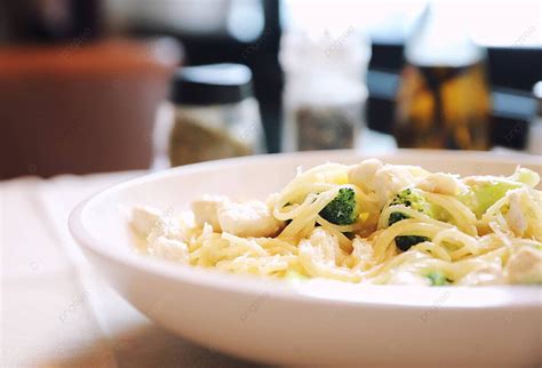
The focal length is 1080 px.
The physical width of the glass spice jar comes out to 6.9 cm.
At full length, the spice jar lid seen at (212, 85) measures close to 6.1 cm.
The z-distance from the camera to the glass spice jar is 83.4 cm.
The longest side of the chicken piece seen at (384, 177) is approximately 4.0 cm.
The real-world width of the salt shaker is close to 6.6 cm.
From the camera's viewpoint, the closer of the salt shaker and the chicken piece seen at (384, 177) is the chicken piece.
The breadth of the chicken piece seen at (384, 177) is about 2.2 cm.
